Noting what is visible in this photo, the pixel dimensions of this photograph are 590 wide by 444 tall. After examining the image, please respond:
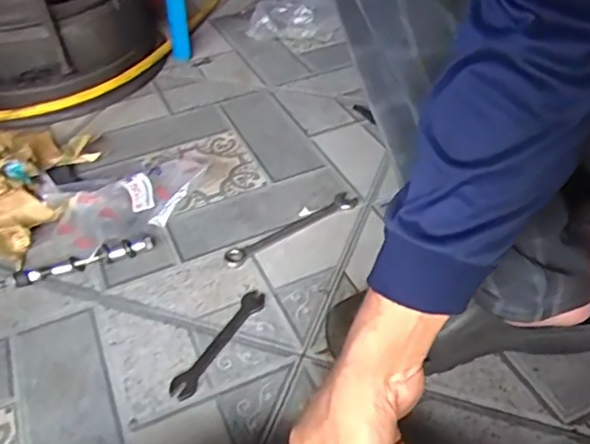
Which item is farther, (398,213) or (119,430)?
(119,430)

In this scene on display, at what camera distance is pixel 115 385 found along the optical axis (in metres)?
0.579

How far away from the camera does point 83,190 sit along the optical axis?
773 mm

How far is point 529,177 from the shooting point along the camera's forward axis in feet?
1.105

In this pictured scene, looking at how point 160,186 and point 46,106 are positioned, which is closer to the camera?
point 160,186

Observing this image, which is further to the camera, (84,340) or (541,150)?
(84,340)

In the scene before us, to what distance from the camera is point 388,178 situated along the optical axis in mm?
781

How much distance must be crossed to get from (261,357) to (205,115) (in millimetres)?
476

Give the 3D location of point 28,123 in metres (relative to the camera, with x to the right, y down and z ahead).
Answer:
(-0.450, -0.165, 0.974)

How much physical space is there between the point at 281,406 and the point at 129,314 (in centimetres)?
21.0

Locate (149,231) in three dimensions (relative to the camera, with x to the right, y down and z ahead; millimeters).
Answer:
(-186, 12, 742)

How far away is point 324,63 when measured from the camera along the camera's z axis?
105.9 cm

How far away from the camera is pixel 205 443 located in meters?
0.528

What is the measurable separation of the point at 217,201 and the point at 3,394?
0.341 metres

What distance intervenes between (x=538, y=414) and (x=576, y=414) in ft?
0.112

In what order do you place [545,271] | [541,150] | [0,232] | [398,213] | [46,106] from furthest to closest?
[46,106] > [0,232] > [545,271] > [398,213] > [541,150]

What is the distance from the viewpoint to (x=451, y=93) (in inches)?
13.54

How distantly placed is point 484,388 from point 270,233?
0.310 m

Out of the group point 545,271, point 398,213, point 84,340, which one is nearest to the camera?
point 398,213

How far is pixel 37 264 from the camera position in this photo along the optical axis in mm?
716

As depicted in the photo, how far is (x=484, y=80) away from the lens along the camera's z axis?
329 mm

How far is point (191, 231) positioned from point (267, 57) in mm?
448

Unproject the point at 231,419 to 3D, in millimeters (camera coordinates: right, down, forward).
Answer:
(-60, 186, 545)
